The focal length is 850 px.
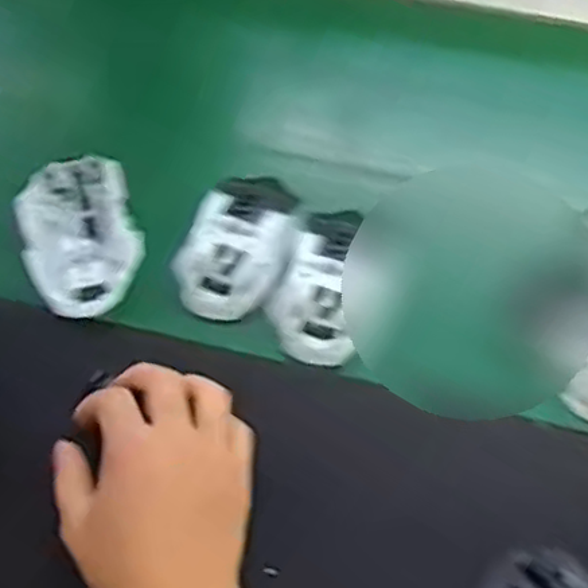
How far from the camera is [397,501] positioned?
0.546 meters

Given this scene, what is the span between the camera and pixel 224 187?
55.3cm

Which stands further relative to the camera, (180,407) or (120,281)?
(120,281)

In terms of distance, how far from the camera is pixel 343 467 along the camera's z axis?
0.551m

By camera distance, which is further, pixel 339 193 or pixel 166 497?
pixel 339 193

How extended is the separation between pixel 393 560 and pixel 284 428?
0.105 m

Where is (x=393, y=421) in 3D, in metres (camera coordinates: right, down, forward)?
(0.062, 0.080, 0.545)

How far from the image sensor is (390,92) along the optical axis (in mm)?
653

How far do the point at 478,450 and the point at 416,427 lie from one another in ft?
0.128

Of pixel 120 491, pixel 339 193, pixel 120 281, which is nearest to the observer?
pixel 120 491

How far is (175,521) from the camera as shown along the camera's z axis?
0.405 metres

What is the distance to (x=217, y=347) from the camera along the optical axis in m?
0.547

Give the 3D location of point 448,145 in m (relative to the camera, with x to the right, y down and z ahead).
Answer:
(0.126, -0.122, 0.701)

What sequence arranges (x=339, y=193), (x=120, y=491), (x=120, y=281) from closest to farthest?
(x=120, y=491)
(x=120, y=281)
(x=339, y=193)

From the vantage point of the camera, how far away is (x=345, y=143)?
656 millimetres

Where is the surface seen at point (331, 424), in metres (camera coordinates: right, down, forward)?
(0.023, 0.083, 0.552)

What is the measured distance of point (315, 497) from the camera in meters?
0.551

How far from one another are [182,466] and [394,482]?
6.84 inches

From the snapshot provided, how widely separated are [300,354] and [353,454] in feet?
0.246

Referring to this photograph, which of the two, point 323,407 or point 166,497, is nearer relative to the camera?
point 166,497

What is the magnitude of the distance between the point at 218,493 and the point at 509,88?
0.439 meters

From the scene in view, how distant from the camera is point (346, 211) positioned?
0.577 metres

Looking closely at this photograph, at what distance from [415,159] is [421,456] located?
26.1cm
